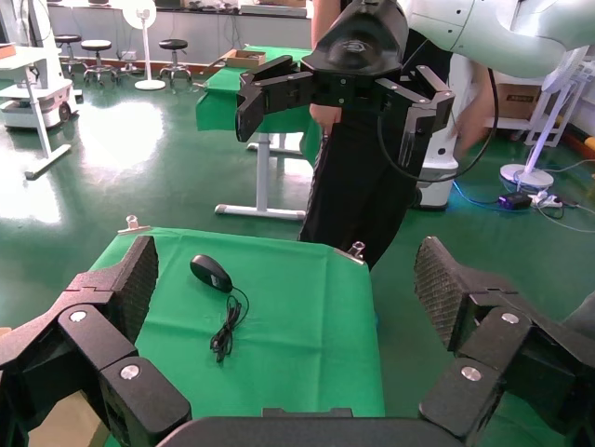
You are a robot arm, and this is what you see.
Estimate the camera's range to the mouse seen at column 211, row 272.
[A] 0.77 m
[B] 1.54 m
A
How far is the mouse seen at column 211, row 272 away from the spot at column 427, row 226?
[A] 1.16 m
[B] 2.78 m
[C] 1.80 m
C
I want to know how far the spot at column 284, row 217 is from the camera.
[A] 1.50 m
[B] 2.30 m
B
The spot at column 284, row 216 — depth?
[A] 2.29 m
[B] 3.64 m
A
How far do you reckon the spot at column 576, row 180 is from the spot at column 284, row 216?
[A] 2.17 m
[B] 7.95 m
[C] 4.16 m
[D] 15.20 m
A
What distance separates the spot at column 572, row 264 from the camera?
[A] 3.18 m
[B] 2.15 m
[C] 1.45 m
[D] 4.71 m
B
How do the spot at column 576, row 180 and the spot at column 22, row 209 compare, which is closer to the camera?
[A] the spot at column 576, row 180
[B] the spot at column 22, row 209
B
Quick check: how far is the spot at column 22, row 209 from the spot at column 569, row 270?
[A] 1.54 m
[B] 0.81 m
[C] 2.94 m
C
